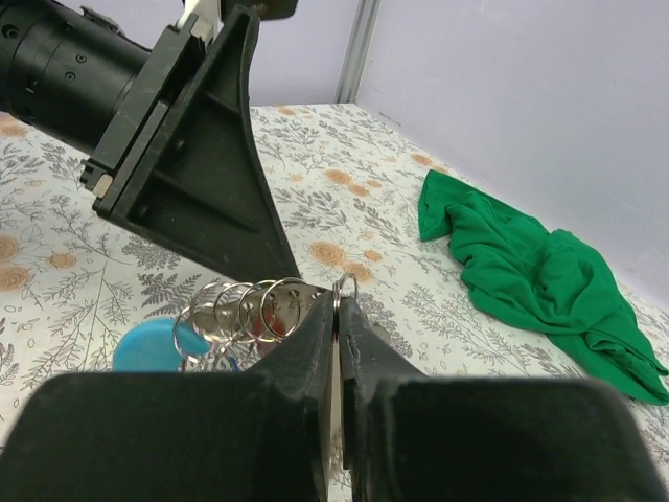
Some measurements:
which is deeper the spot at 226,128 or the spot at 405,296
the spot at 405,296

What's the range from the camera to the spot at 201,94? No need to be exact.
approximately 159 millimeters

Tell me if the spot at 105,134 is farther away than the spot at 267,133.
no

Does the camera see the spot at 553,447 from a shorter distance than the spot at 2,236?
yes

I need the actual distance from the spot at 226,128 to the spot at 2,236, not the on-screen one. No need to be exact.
approximately 311 millimeters

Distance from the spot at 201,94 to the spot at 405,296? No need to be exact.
approximately 313 millimeters

